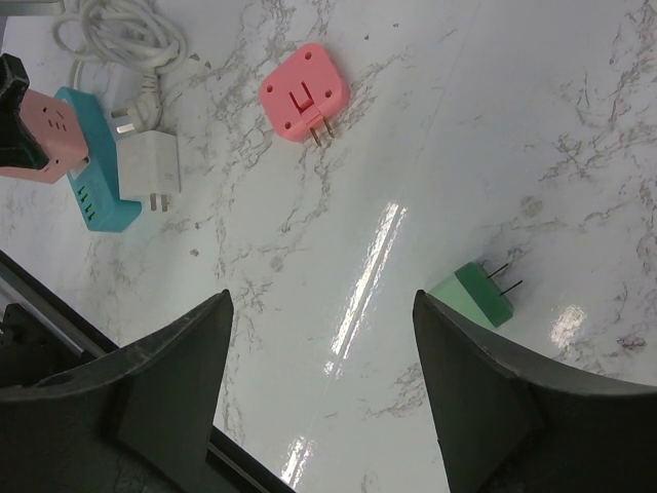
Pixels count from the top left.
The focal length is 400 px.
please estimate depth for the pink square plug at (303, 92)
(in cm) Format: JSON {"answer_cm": 30}
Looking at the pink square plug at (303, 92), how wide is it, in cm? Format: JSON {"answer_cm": 7}
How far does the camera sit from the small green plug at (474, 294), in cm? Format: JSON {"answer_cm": 24}
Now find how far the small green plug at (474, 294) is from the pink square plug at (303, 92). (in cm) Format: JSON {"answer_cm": 19}
